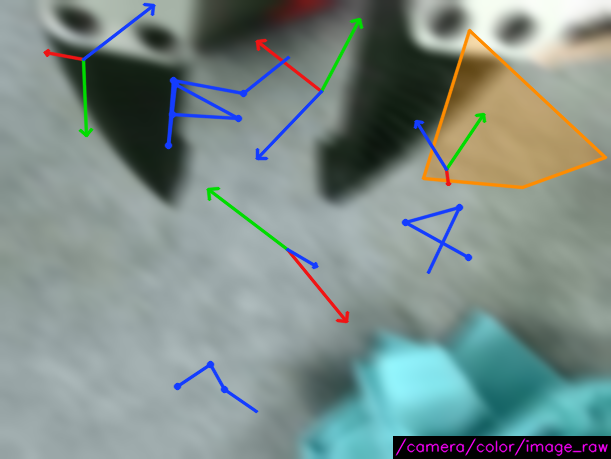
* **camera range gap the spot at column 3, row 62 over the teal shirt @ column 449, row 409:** 12.5 cm
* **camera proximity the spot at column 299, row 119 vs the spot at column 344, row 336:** The spot at column 344, row 336
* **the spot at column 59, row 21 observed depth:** 6.9 cm
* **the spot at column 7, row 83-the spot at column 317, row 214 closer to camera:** The spot at column 317, row 214
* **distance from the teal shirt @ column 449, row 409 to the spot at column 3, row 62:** 31.4 cm
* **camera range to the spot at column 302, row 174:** 23.6 cm
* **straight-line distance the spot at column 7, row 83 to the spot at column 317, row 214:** 20.7 cm
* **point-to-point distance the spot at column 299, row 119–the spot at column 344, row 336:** 12.6 cm
